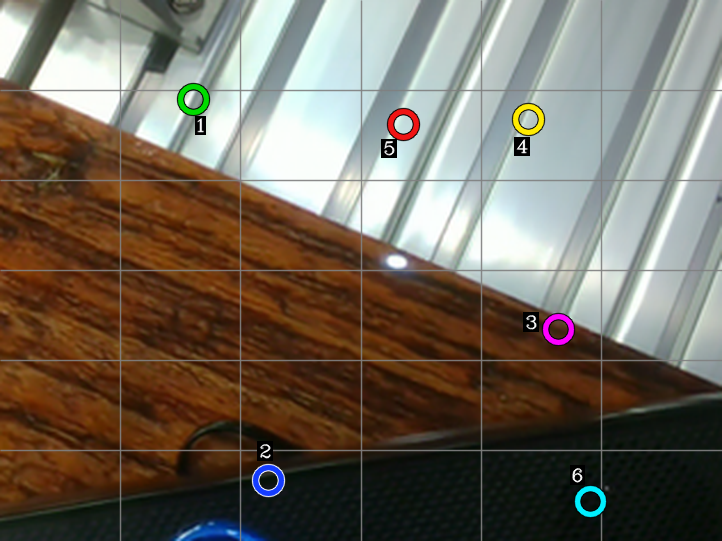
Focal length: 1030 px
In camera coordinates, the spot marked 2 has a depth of 270 mm.
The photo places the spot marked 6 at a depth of 284 mm.
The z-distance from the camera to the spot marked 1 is 355 mm.
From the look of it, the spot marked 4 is 370 mm from the camera.
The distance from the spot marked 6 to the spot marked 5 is 145 mm.
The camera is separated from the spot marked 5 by 363 mm.
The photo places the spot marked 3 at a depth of 352 mm.
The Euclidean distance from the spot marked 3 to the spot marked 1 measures 146 mm.
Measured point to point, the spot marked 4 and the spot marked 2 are 168 mm apart.
